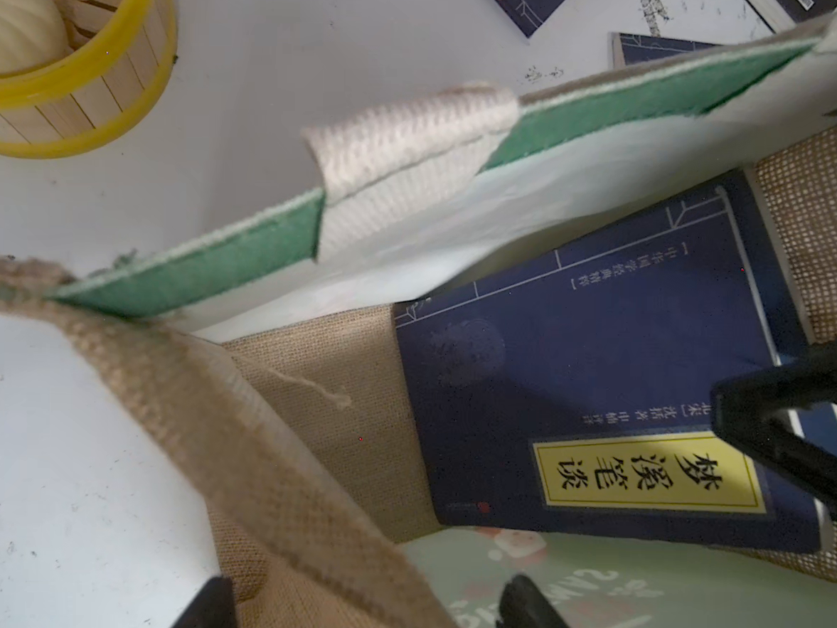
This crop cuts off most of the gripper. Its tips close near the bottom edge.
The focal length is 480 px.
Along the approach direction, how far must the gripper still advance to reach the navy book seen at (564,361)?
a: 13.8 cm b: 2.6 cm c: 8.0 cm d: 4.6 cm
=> a
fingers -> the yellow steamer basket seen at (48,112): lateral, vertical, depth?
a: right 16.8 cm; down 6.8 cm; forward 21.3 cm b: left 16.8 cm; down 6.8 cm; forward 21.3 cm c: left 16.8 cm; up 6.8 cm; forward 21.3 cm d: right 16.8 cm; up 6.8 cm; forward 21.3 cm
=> c
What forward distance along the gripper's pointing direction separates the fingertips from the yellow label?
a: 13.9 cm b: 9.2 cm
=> b
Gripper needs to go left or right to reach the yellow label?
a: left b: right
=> b
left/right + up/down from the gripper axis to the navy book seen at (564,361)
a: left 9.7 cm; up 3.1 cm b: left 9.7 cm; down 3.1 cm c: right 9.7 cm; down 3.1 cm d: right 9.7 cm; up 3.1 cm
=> c
